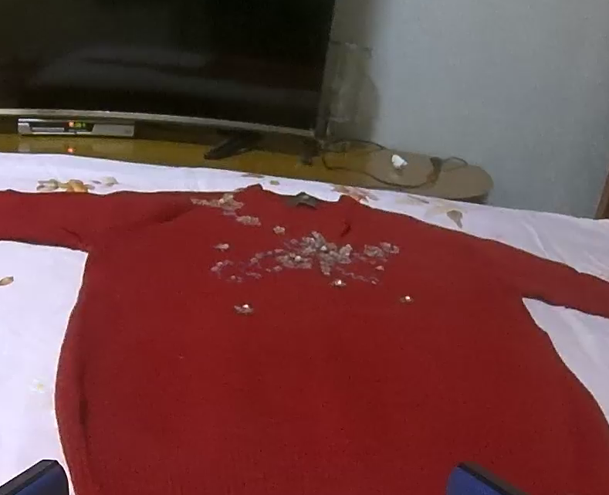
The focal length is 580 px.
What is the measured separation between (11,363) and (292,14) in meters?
1.035

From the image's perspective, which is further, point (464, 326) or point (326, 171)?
point (326, 171)

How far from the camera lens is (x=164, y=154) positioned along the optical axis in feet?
3.992

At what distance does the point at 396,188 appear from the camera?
1256 millimetres

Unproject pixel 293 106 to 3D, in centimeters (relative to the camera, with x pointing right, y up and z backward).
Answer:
(-2.1, 32.1, -128.8)

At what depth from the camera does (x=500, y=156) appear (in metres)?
1.677

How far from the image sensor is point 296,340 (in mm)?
450

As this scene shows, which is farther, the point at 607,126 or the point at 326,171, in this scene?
the point at 607,126

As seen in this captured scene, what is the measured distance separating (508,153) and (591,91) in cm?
35.7

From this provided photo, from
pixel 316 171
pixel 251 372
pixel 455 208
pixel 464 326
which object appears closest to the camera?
pixel 251 372

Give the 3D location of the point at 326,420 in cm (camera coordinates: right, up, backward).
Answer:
(1.5, -11.2, -36.5)

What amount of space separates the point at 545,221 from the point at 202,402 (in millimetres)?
780

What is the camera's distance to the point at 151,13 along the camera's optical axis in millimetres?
1157

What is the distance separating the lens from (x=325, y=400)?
38.4 cm

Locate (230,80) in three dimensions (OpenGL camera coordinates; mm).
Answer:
(-158, 373, -1244)

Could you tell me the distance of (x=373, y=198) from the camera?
2.839ft

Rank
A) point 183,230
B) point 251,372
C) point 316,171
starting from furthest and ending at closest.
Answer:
point 316,171
point 183,230
point 251,372

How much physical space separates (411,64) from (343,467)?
1403mm

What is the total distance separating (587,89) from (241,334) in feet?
5.257

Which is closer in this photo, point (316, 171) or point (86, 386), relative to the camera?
point (86, 386)

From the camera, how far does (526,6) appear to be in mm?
1496

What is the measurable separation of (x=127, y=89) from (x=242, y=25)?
0.289 m

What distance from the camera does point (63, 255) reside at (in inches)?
21.07
